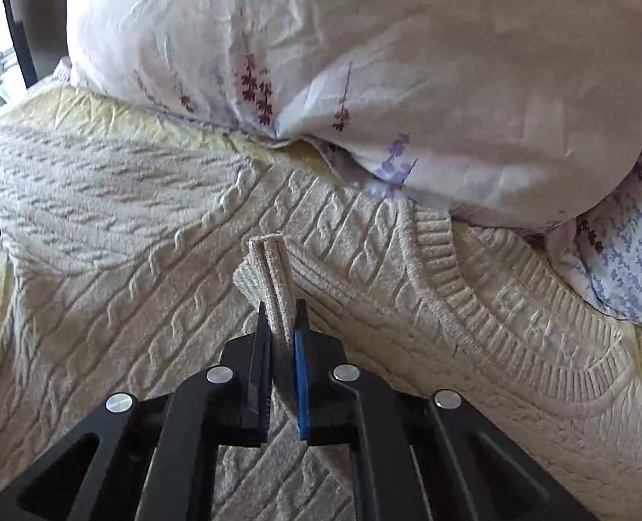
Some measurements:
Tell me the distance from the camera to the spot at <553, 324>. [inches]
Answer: 6.7 inches
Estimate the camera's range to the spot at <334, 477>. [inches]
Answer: 4.5 inches
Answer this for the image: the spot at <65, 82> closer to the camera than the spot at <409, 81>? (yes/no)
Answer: no
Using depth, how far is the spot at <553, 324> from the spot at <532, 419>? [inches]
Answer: 2.6 inches
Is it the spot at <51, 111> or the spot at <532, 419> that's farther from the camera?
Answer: the spot at <51, 111>
